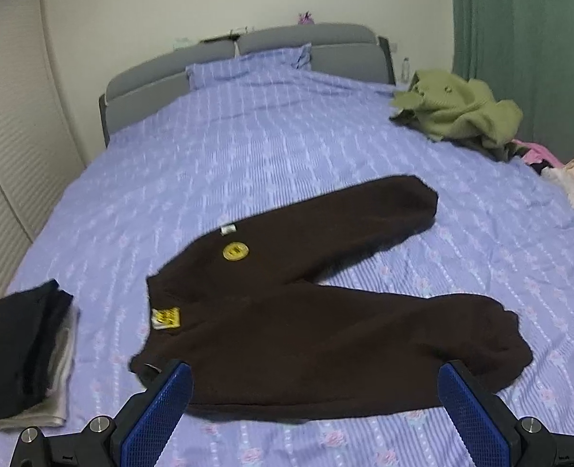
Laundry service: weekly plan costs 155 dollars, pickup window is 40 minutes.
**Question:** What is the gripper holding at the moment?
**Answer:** Nothing

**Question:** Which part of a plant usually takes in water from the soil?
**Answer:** The roots

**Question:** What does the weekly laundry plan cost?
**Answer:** 155 dollars

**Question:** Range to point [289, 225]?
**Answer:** 51.8cm

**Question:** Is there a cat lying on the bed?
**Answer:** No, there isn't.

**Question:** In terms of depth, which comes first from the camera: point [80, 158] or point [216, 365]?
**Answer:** Point [216, 365]

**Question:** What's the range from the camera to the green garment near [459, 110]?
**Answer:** 76.0cm

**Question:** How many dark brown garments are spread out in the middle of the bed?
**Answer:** There is one dark brown garment.

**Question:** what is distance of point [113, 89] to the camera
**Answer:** 154.8cm

